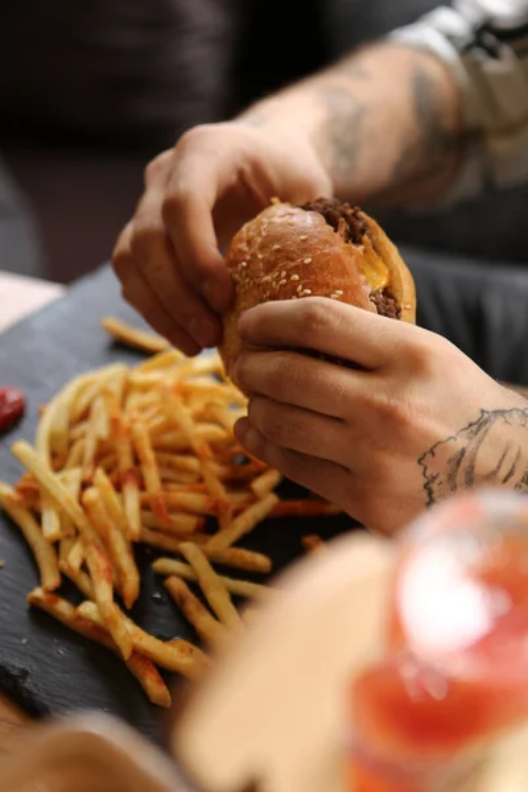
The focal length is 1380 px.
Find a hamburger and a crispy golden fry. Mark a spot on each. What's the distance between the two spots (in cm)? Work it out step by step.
Hamburger: at (314, 263), depth ≈ 63.5 cm
Crispy golden fry: at (104, 639), depth ≈ 63.2 cm
Offset in the image plane ≈ 19.7 cm
Depth offset = 63.5 - 63.2 = 0.3 cm
Straight-line distance = sqrt(offset in the image plane^2 + depth offset^2) = sqrt(19.7^2 + 0.3^2) = 19.7 cm
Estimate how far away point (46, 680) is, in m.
0.622
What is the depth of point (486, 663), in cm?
33.3
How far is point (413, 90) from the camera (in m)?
0.921
